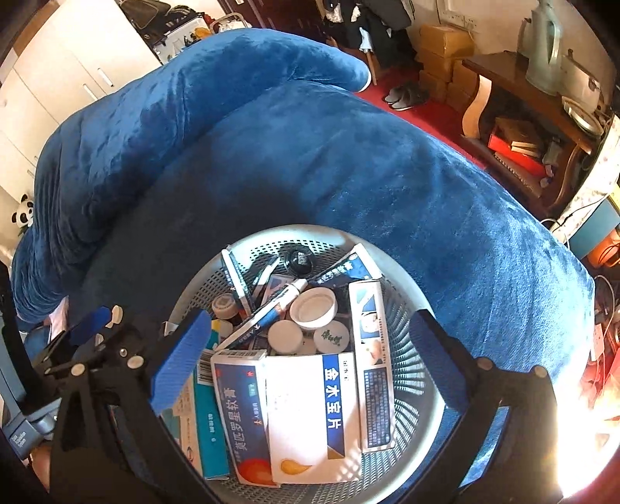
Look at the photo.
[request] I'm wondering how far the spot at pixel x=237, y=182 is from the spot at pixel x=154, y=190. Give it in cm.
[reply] 31.1 centimetres
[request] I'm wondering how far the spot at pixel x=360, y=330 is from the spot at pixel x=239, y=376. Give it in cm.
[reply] 9.2 centimetres
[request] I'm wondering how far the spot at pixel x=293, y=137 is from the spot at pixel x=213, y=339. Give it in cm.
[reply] 35.5 centimetres
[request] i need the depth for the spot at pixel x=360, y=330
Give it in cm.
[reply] 15.9 centimetres
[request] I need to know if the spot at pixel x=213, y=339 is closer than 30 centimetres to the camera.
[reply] yes
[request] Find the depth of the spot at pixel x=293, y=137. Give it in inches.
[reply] 15.6 inches
